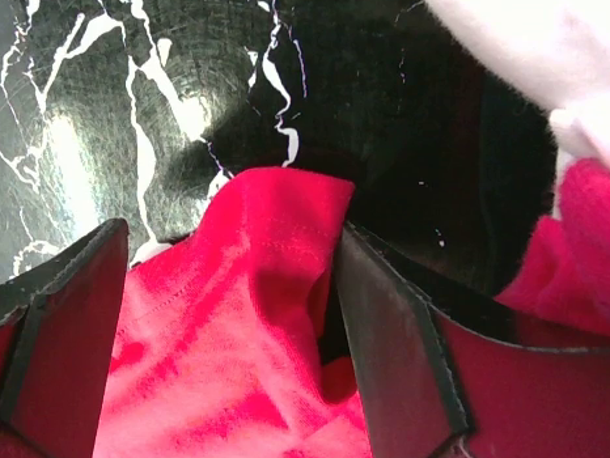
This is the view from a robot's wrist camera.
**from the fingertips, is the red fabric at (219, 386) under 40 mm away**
No

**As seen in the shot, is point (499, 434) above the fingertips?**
No

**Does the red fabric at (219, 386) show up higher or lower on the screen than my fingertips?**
Lower

